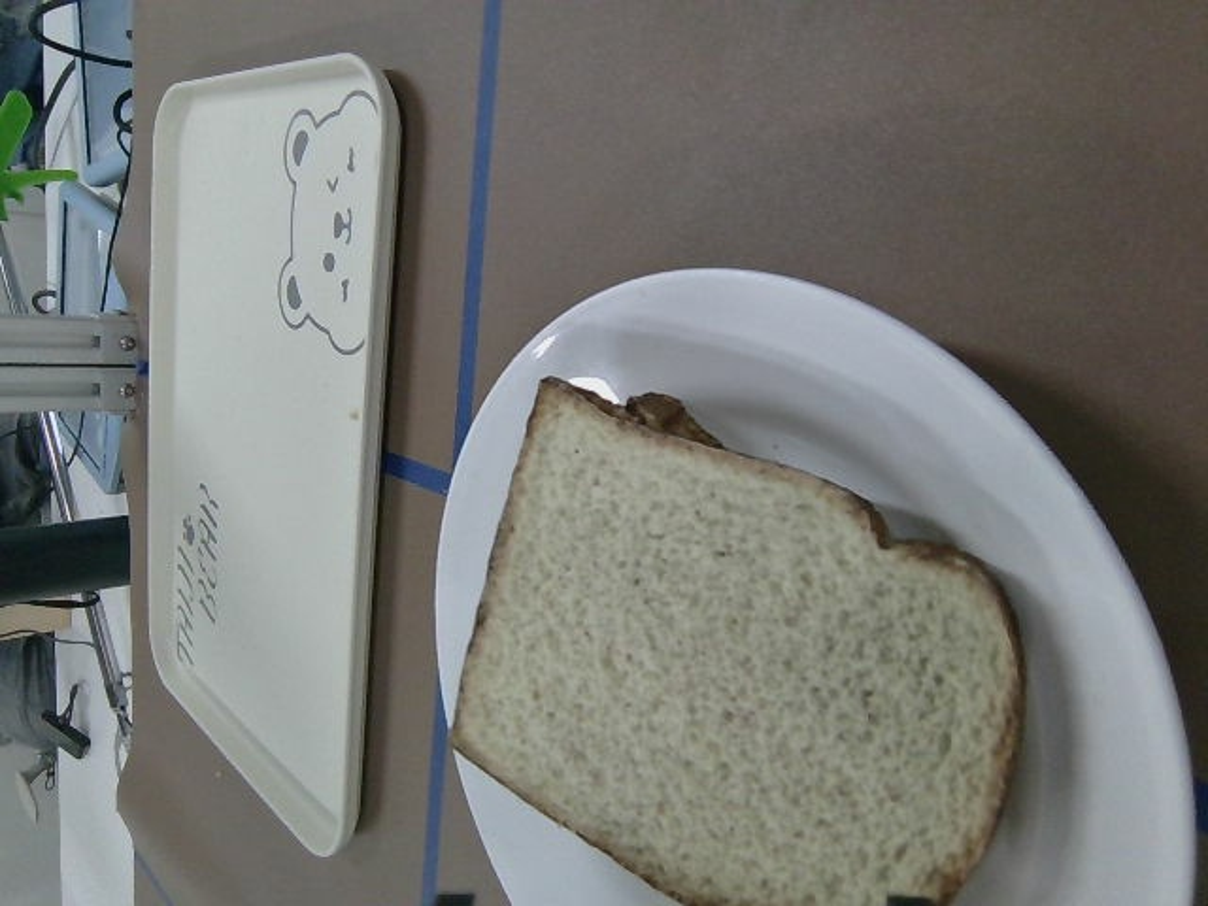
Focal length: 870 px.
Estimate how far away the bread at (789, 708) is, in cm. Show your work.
True span ≈ 13.5 cm
Endpoints: (493, 554), (995, 816)
Span in pixels = sqrt((995 - 493)^2 + (816 - 554)^2) = 566 px
Distance from the camera = focal length * true span / span in pixels = 870 * 13.5 / 566 = 20.8 cm
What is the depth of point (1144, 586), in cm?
18.1
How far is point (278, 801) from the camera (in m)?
0.469
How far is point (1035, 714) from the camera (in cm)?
17.7
